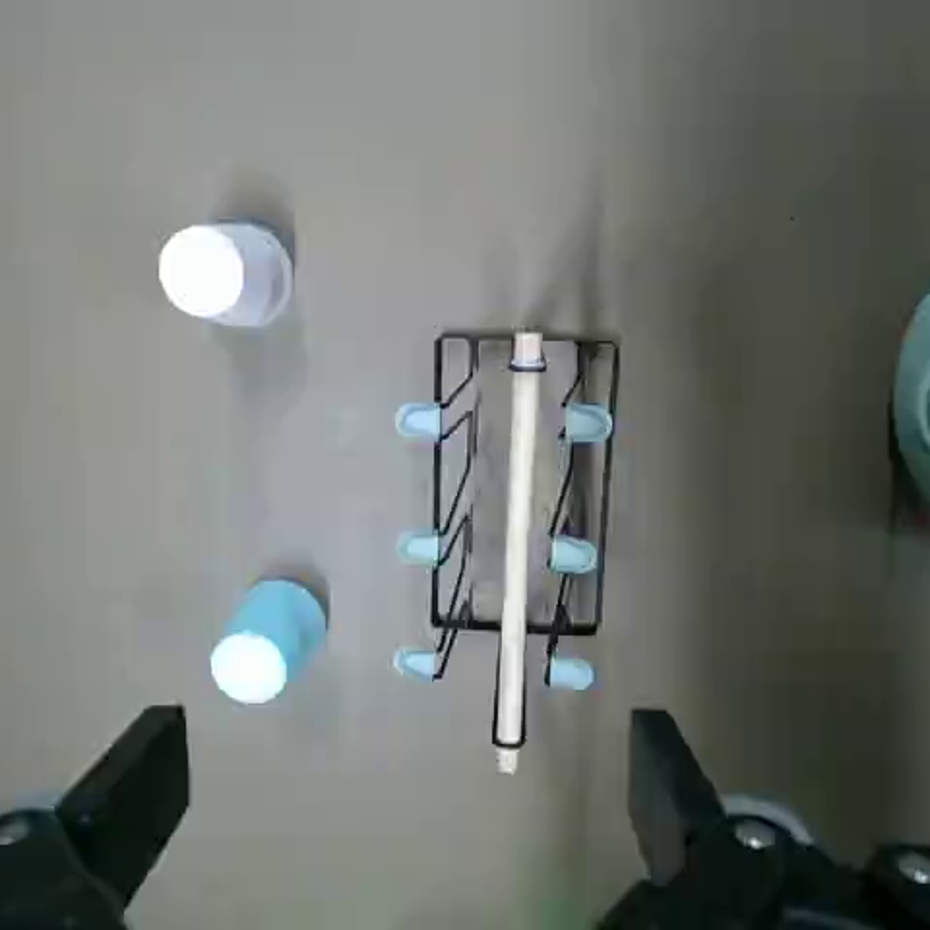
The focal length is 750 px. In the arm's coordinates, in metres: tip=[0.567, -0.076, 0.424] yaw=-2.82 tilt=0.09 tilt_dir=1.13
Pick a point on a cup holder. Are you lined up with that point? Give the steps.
Cup holder: at (518, 504)
Going straight down, the gripper lands at: (485, 436)
Offset right in the image ≈ 0.023 m
Offset up in the image ≈ -0.011 m
Image right, in the arm's axes = (cos(yaw), sin(yaw)) = (cos(-2.82), sin(-2.82)) = (-0.949, -0.316)
Image up, in the arm's axes = (-sin(yaw), cos(yaw)) = (0.316, -0.949)
Move = offset right · image right + offset up · image up = 0.023 · (-0.949, -0.316) + (-0.011) · (0.316, -0.949) = (-0.025, 0.003) m
New position = tip + move = (0.567, -0.076) + (-0.025, 0.003) = (0.542, -0.073) m
Distance to move = √((-0.025)² + 0.003²) = 0.025 m
Lined up (within 0.02 m)? 0.025 ≥ 0.02, so no
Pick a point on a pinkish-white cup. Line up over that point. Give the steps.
Pinkish-white cup: at (227, 274)
Going straight down, the gripper lands at: (485, 436)
Offset right in the image ≈ -0.165 m
Offset up in the image ≈ 0.116 m
Image right, in the arm's axes = (cos(yaw), sin(yaw)) = (cos(-2.82), sin(-2.82)) = (-0.949, -0.316)
Image up, in the arm's axes = (-sin(yaw), cos(yaw)) = (0.316, -0.949)
Move = offset right · image right + offset up · image up = -0.165 · (-0.949, -0.316) + 0.116 · (0.316, -0.949) = (0.193, -0.058) m
New position = tip + move = (0.567, -0.076) + (0.193, -0.058) = (0.760, -0.134) m
Distance to move = √(0.193² + (-0.058)²) = 0.202 m
Lined up before moving (within 0.02 m)? 0.202 ≥ 0.02, so no
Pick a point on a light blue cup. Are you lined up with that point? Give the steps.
Light blue cup: at (272, 640)
Going straight down, the gripper lands at: (485, 436)
Offset right in the image ≈ -0.147 m
Offset up in the image ≈ -0.134 m
Image right, in the arm's axes = (cos(yaw), sin(yaw)) = (cos(-2.82), sin(-2.82)) = (-0.949, -0.316)
Image up, in the arm's axes = (-sin(yaw), cos(yaw)) = (0.316, -0.949)
Move = offset right · image right + offset up · image up = -0.147 · (-0.949, -0.316) + (-0.134) · (0.316, -0.949) = (0.097, 0.174) m
New position = tip + move = (0.567, -0.076) + (0.097, 0.174) = (0.664, 0.098) m
Distance to move = √(0.097² + 0.174²) = 0.199 m
Lined up (within 0.02 m)? 0.199 ≥ 0.02, so no
